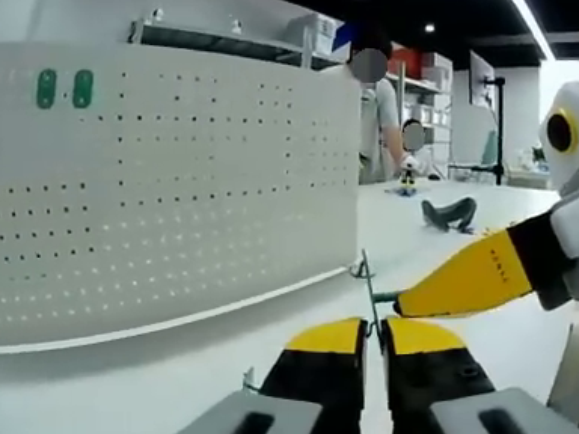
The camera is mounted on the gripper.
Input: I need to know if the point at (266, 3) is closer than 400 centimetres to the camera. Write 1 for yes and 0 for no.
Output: 1
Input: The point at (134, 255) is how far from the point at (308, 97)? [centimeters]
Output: 35.7
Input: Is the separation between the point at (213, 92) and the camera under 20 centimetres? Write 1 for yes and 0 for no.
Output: 0
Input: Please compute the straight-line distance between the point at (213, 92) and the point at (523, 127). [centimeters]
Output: 581.6
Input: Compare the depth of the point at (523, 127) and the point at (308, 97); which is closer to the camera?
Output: point at (308, 97)
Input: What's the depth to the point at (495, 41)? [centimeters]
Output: 386.4
